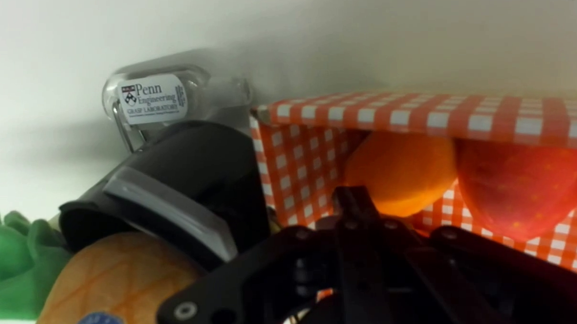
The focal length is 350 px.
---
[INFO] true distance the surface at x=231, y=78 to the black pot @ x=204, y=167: 6.4 cm
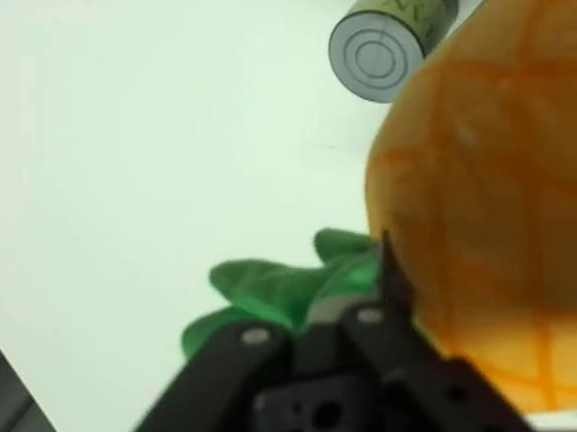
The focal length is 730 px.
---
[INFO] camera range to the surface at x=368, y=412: 11.9 cm
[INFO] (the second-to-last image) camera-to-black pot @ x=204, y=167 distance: 17.3 cm
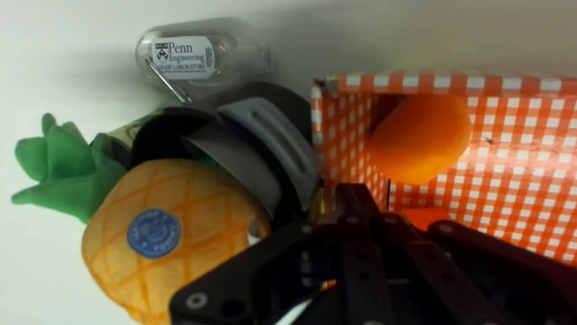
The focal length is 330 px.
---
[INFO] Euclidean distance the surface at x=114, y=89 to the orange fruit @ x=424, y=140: 23.2 cm
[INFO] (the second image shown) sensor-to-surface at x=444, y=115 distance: 13.2 cm
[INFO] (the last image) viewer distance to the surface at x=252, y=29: 22.0 cm
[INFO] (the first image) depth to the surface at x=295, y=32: 19.8 cm
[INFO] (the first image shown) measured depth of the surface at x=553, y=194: 14.7 cm
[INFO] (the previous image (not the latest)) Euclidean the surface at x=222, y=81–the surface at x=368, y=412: 33.0 cm
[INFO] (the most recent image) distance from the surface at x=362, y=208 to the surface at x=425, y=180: 7.6 cm
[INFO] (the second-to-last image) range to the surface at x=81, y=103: 48.3 cm
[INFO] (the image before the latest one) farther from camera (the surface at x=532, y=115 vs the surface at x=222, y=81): the surface at x=222, y=81
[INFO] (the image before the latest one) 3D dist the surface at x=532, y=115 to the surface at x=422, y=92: 2.6 cm
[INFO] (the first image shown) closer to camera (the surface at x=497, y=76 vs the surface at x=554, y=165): the surface at x=554, y=165
